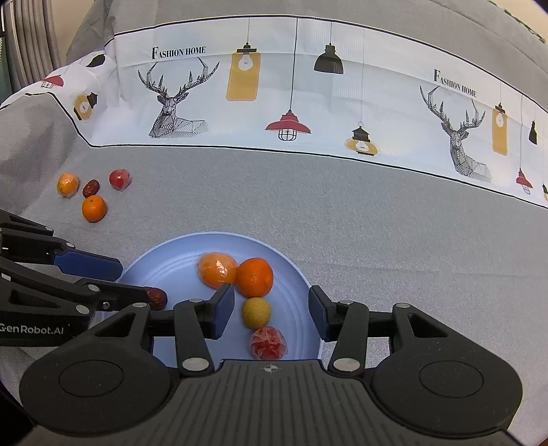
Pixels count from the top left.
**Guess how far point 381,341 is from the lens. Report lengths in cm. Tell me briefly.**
Looks like 21.2 cm.

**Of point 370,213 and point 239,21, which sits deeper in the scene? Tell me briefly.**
Point 239,21, by depth.

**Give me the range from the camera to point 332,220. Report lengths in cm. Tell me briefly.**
I'd estimate 31.7 cm.

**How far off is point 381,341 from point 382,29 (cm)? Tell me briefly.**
~55.7 cm

